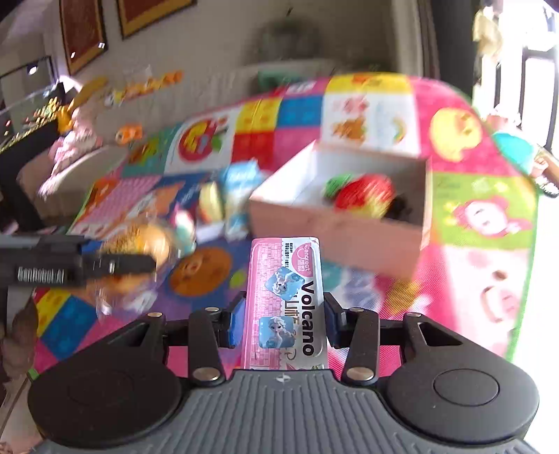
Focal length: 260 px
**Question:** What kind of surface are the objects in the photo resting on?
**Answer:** They are resting on a brightly coloured patchwork-style cloth with cartoon pictures.

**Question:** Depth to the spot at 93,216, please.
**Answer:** Roughly 54.1 cm.

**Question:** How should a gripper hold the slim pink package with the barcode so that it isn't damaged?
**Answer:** Gently, by its sides

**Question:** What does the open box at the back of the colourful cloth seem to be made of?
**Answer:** Cardboard

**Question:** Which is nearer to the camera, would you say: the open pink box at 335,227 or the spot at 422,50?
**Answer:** That would be the open pink box at 335,227.

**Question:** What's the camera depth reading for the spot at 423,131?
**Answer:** Looks like 43.5 cm.

